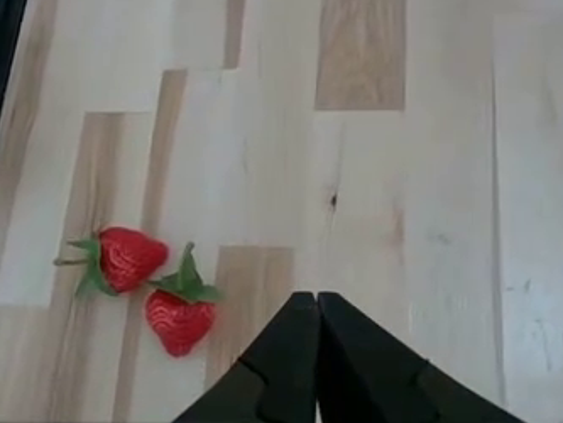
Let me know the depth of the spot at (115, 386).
roughly 10 inches

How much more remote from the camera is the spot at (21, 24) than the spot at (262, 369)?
roughly 10 inches

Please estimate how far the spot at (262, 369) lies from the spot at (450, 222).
roughly 8 inches

